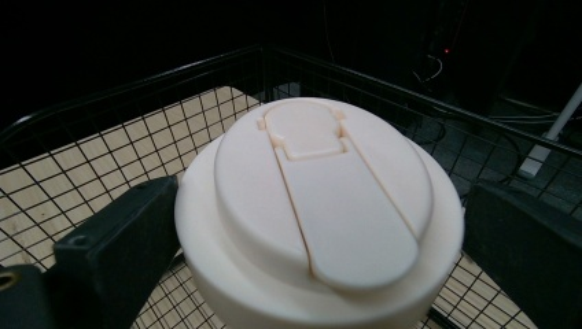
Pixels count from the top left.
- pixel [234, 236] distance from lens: 62 mm.
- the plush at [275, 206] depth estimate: Not visible.
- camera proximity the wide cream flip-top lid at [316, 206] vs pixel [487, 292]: The wide cream flip-top lid at [316, 206].
